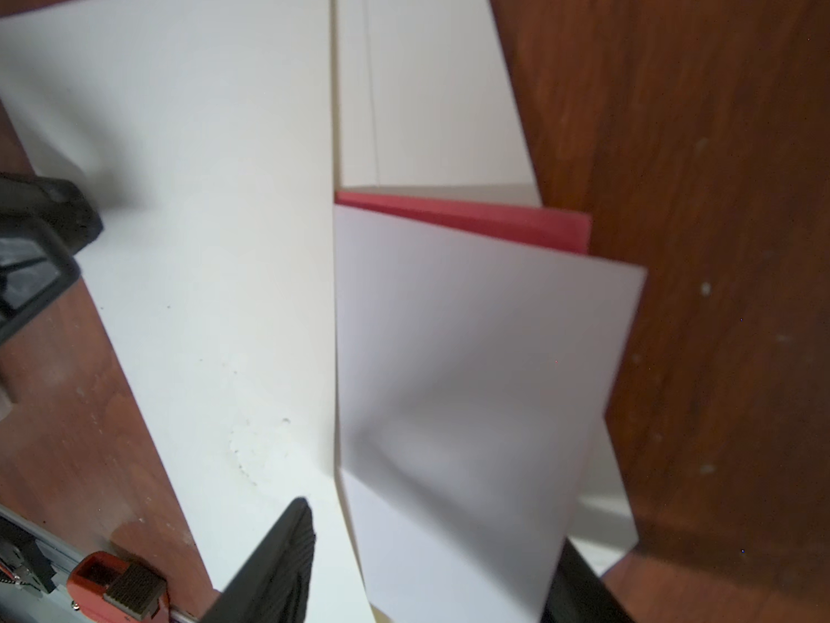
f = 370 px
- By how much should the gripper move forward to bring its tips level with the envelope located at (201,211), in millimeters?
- Around 28 mm to go.
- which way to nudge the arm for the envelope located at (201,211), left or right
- Left.
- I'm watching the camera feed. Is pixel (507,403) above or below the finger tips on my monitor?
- Pixel (507,403) appears above the finger tips in the image.
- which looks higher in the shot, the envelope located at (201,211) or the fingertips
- In the shot, the envelope located at (201,211) appears higher than the fingertips.
